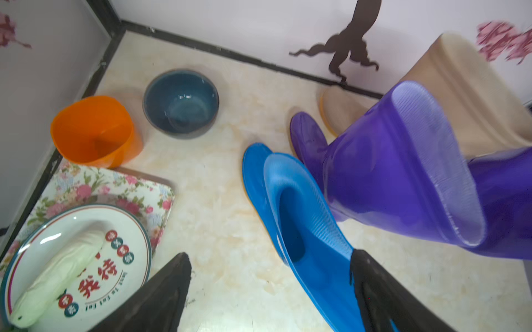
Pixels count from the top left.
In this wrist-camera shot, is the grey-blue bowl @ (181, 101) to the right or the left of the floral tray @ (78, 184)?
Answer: right
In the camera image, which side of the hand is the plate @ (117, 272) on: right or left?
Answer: left
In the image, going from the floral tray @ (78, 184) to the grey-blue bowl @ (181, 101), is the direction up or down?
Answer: up
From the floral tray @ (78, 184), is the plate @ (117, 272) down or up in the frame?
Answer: down
